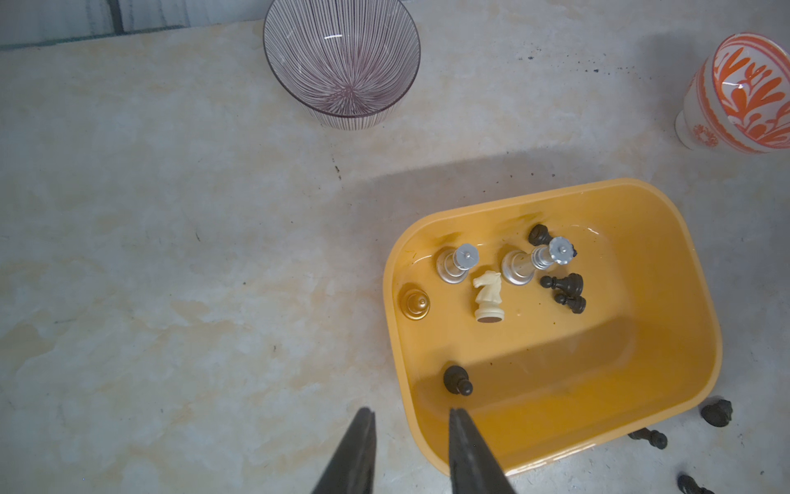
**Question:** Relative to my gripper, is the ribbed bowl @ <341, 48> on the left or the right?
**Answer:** Left

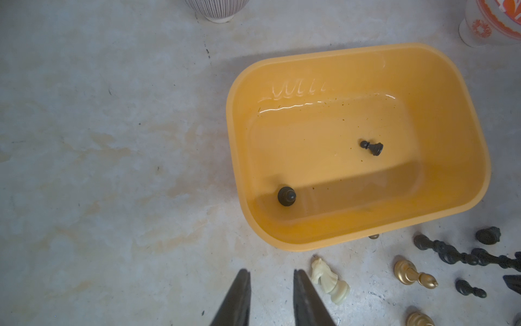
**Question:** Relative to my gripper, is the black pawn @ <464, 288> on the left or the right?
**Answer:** Right

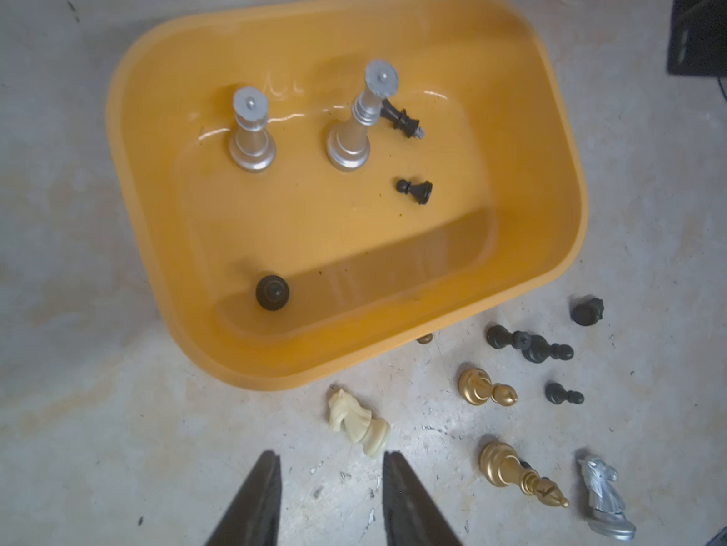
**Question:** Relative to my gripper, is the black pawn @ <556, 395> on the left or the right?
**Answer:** Right

